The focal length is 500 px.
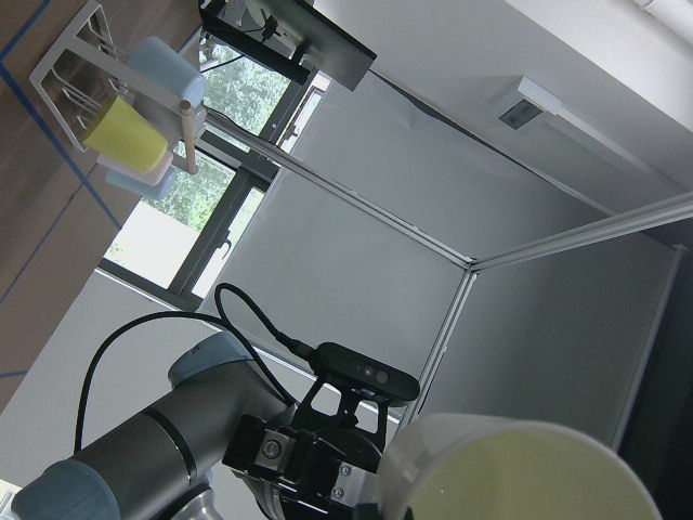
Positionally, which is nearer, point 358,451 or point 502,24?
point 358,451

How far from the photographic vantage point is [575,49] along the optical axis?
7.204 feet

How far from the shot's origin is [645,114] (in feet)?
7.660

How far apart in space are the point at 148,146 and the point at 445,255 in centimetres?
100.7

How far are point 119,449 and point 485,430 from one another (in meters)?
0.335

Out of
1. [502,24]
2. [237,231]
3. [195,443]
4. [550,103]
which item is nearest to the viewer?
[195,443]

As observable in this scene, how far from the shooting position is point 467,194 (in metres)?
2.976

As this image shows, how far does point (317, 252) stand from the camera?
2714mm

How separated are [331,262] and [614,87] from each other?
1588 mm

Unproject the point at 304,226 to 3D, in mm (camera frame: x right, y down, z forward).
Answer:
(-228, -194, 2711)

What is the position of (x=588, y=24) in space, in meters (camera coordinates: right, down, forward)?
(1.068, -1.056, 2.221)

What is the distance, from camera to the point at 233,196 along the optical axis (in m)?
2.774

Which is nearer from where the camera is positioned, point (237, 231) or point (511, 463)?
point (511, 463)

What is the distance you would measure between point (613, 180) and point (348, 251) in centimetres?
157.0

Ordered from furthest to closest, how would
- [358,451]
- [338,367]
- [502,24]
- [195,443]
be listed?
[502,24] > [195,443] > [338,367] > [358,451]

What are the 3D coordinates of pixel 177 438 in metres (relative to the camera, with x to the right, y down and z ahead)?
(-0.146, 0.150, 0.431)

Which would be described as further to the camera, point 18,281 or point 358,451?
point 18,281

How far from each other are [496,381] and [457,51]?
1800 millimetres

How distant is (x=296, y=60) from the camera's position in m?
1.191

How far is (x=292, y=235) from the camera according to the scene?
2691 mm

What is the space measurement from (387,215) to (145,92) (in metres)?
0.914

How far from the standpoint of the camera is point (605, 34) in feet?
7.336

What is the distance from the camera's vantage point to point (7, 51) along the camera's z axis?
1.739 ft
